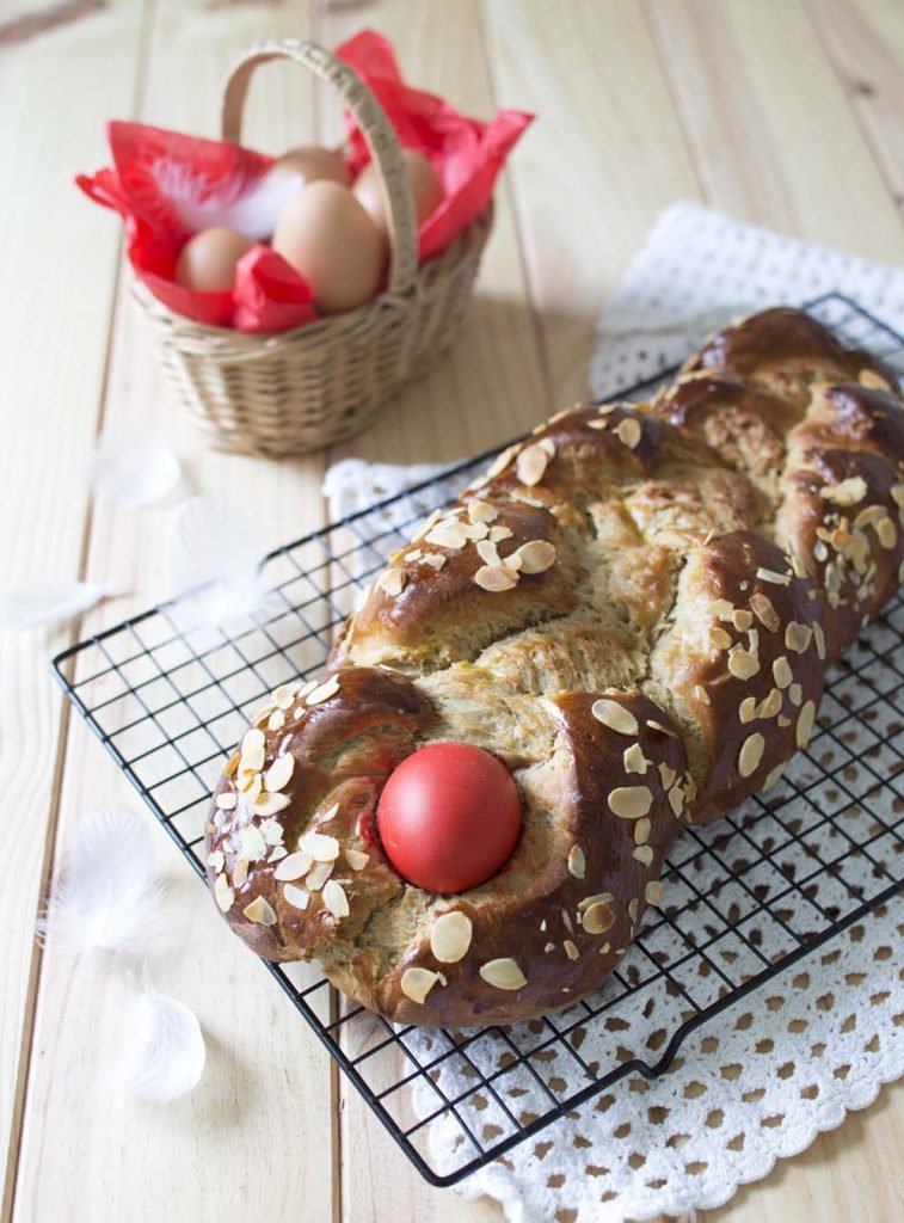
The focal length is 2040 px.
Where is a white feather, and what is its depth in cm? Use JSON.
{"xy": [231, 202], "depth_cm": 85.7}
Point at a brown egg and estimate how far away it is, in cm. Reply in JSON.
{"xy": [331, 246], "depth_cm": 82.5}
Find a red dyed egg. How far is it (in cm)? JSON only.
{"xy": [449, 817], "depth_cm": 64.1}
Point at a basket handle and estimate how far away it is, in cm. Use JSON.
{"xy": [364, 122], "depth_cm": 80.5}
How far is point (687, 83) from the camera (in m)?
1.07
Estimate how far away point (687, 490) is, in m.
0.75
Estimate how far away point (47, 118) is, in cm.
105.4
